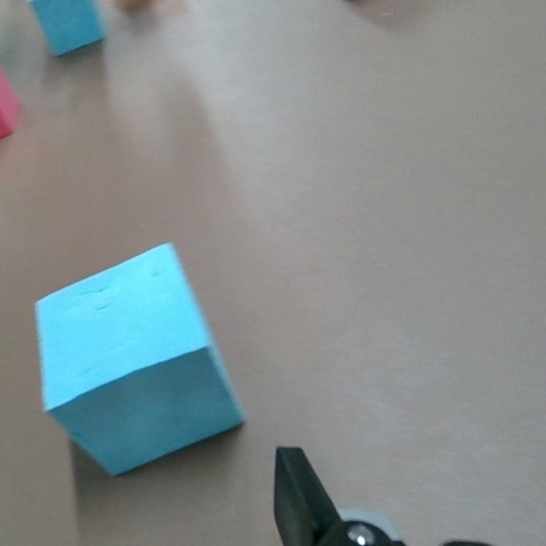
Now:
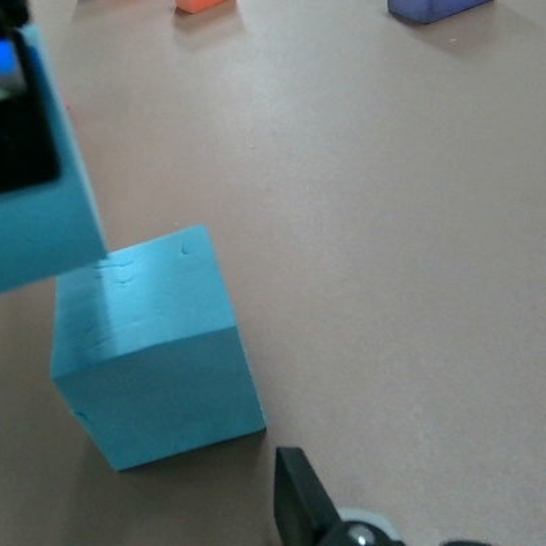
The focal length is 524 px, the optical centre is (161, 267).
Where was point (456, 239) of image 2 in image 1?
[400, 223]
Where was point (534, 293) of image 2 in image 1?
[470, 271]
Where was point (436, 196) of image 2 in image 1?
[380, 180]
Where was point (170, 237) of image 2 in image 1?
[139, 259]
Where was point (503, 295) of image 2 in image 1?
[444, 276]
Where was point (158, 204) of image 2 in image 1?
[122, 206]
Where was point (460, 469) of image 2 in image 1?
[413, 442]
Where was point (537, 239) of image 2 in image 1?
[471, 218]
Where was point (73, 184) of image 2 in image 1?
moved
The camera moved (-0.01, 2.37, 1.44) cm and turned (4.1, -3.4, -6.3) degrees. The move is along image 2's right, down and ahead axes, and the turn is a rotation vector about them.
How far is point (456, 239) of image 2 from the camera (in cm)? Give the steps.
In image 1: (400, 223)
Lens distortion: small
Without the rotation = (400, 223) rotated by (-4.1, 3.4, 6.3) degrees = (440, 289)
Shift in y = 289 - 239 = 50 px
Pixels from centre = 289 - 267 = 22 px
Depth = (focal length · move down - pixels from centre · move ahead) / shift = (524 · 2.37 - 22 · 1.44) / 50 = (1241.88 - 31.68) / 50 = 1210.2 / 50 = 24.2 cm
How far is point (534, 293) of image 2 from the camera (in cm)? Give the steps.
In image 1: (470, 271)
Lens distortion: too large to triangulate
Depth by eye ≈ 20.7 cm
